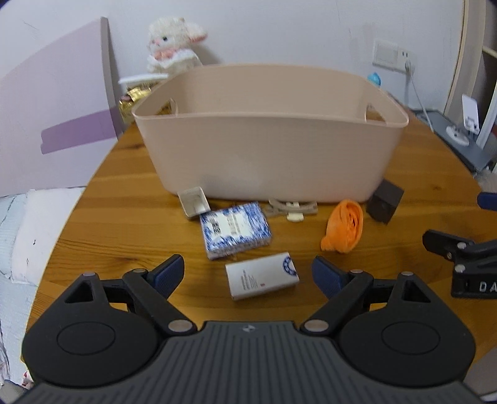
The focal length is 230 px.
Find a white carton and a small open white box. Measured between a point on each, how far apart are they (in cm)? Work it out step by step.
White carton: at (262, 280), depth ~ 19.2 cm
Small open white box: at (194, 202), depth ~ 21.7 cm
Gap across the image ~ 9.3 cm
Depth gap = 21.7 - 19.2 = 2.5 cm
Total distance = sqrt(gap across the image**2 + depth gap**2) = sqrt(9.3**2 + 2.5**2) = 9.6 cm
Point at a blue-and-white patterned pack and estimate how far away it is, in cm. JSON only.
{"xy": [234, 230], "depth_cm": 22.0}
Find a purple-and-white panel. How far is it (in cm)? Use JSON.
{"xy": [62, 103], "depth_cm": 49.8}
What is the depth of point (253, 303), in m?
0.192
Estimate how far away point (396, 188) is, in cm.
24.2
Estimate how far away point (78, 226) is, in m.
0.255
